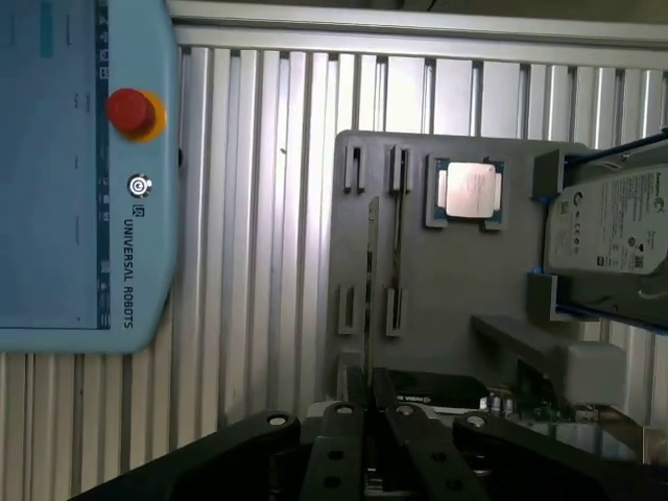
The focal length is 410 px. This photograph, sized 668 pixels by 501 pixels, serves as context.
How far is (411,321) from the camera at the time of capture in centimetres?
33.2

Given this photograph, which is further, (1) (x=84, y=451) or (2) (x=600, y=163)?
(1) (x=84, y=451)

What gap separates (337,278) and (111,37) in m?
0.241

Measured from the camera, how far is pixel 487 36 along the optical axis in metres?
0.334

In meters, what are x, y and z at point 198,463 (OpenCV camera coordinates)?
(-0.027, 0.042, 0.081)

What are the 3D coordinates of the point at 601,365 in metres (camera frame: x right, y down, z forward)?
(0.130, 0.054, 0.197)

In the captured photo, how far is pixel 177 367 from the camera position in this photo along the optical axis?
33.7 centimetres

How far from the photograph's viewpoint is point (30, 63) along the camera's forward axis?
0.296m

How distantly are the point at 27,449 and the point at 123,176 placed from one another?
242mm

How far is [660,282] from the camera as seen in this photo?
0.710 ft

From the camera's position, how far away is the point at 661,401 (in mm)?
343

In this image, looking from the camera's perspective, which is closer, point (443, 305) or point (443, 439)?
point (443, 439)

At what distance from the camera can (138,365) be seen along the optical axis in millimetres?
335

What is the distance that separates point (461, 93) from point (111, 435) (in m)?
0.403

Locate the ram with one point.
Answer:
(371, 271)

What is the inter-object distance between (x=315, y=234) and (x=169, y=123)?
136 millimetres

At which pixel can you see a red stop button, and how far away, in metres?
(130, 110), 0.272 metres

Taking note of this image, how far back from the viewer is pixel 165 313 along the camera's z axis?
33.5 centimetres

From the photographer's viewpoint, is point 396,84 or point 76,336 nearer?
point 76,336

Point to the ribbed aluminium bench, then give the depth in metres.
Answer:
(271, 261), 0.337 metres
